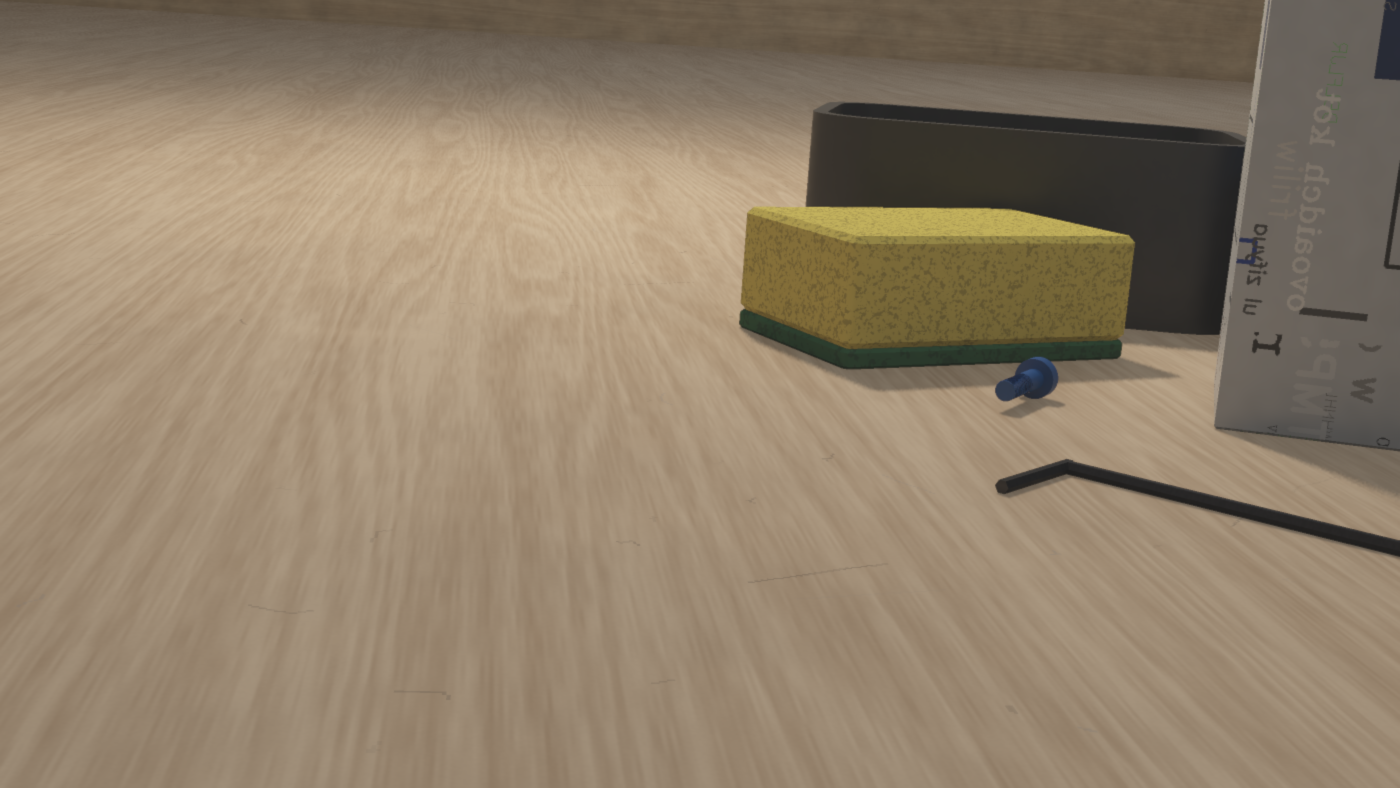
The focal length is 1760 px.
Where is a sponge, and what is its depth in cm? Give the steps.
Pixel: (933, 286)
Edges: (742, 287), (1128, 291)
Size in the image = √((1128 - 742)² + (291 - 287)²) = 386 px
Actual size ≈ 12.2 cm
Distance from the camera = focal length × actual size / size in the image = 1760 × 12.2 / 386 = 55.6 cm
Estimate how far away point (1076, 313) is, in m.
0.549
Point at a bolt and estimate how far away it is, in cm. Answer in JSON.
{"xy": [1029, 380], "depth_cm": 48.2}
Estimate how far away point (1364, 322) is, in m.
0.455
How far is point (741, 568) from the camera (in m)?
0.328
